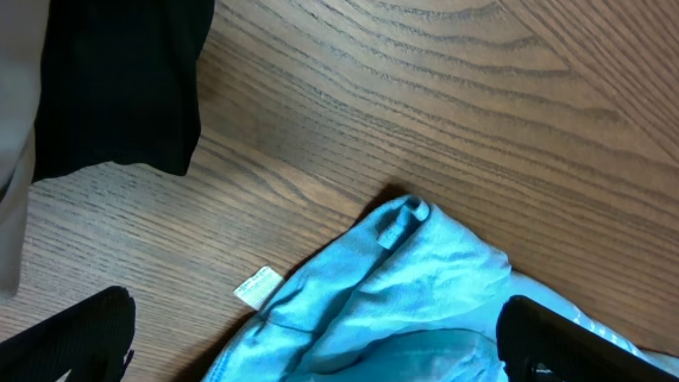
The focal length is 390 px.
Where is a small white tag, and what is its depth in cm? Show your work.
Position in the image: (258, 288)
Edges: (244, 302), (273, 270)
Size in the image = sqrt((273 - 244)^2 + (302 - 270)^2) = 43 px
Real size ≈ 2.6 cm
Distance = focal length * real size / size in the image = 390 * 2.6 / 43 = 23.6 cm
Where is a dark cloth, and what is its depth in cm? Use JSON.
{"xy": [131, 10], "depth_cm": 10.2}
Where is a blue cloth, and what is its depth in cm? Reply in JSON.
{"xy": [379, 318], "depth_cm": 21.6}
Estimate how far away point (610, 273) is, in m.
0.29
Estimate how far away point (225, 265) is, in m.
0.21
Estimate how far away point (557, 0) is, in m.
0.20
